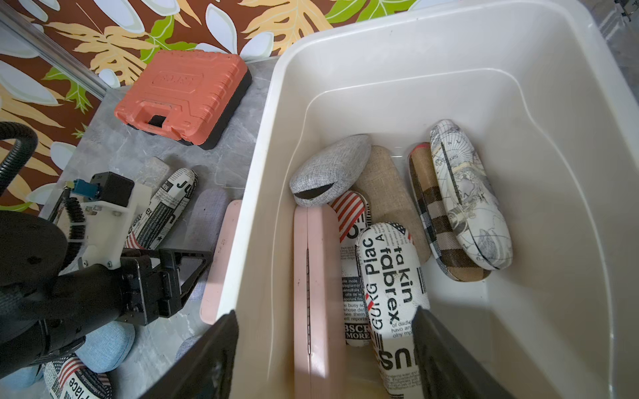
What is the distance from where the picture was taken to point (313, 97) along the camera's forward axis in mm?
248

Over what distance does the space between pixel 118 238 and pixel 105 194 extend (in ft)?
0.139

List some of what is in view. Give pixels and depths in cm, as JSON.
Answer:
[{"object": "toolcase", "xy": [183, 93], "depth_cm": 44.2}, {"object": "storage box", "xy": [415, 65], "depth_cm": 21.5}]

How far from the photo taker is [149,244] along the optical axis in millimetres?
370

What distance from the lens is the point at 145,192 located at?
25.6 centimetres

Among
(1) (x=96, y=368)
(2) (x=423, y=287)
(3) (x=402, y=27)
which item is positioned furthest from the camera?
(1) (x=96, y=368)

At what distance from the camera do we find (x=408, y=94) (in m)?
0.242

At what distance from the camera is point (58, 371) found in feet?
1.045

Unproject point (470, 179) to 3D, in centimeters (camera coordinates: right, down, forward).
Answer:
(13.7, -1.6, 20.1)

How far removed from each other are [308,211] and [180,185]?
0.942 ft

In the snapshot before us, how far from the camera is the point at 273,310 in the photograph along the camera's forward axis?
174 mm

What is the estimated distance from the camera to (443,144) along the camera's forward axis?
0.236m

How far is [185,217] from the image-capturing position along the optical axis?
0.401 meters

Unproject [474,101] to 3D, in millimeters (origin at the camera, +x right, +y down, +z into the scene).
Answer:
(164, -95, 234)

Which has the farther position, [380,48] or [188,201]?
[188,201]

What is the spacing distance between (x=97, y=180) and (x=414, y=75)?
329 mm

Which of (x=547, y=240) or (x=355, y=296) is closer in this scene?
(x=547, y=240)

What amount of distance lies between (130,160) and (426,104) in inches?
23.55
